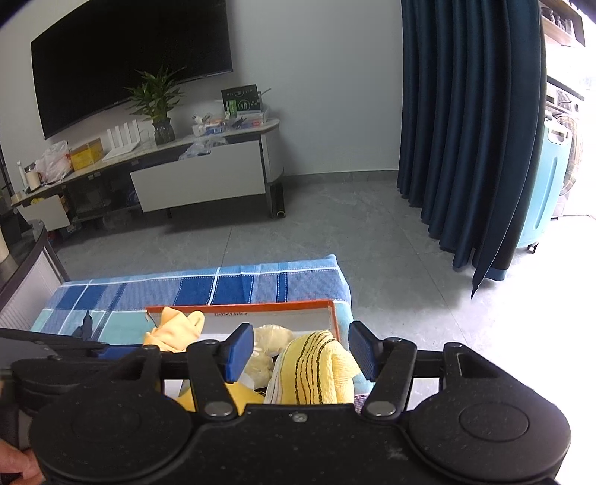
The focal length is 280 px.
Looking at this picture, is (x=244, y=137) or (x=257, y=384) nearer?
(x=257, y=384)

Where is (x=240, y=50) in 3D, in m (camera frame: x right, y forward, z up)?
(-0.311, 1.128, 1.108)

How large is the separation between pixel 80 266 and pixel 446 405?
5.580 feet

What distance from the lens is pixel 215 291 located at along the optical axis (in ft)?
1.316

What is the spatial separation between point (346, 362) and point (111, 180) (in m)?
1.600

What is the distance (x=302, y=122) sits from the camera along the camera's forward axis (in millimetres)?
1410

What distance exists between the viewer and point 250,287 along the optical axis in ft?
1.319

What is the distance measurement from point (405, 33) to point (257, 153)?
0.982m

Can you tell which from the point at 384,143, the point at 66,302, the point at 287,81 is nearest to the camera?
the point at 66,302

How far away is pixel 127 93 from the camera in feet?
3.596

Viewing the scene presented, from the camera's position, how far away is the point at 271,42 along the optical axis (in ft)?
3.654

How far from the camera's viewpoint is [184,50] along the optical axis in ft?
3.326

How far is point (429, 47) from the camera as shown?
84.9 centimetres

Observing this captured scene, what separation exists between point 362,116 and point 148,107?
114.8cm

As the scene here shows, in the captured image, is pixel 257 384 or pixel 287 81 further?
pixel 287 81

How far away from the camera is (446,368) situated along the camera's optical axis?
71 millimetres

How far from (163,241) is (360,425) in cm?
143.6

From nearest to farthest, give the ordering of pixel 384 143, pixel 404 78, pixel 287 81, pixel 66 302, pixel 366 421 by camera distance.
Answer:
pixel 366 421, pixel 66 302, pixel 404 78, pixel 287 81, pixel 384 143

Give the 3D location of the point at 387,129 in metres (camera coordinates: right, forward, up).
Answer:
(0.508, 1.430, 0.768)

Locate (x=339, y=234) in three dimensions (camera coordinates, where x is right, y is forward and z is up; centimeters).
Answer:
(17.3, 122.0, 12.4)

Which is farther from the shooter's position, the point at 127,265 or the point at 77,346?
the point at 127,265

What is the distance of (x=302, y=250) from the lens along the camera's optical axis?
45.13 inches

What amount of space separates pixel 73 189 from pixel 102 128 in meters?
0.417
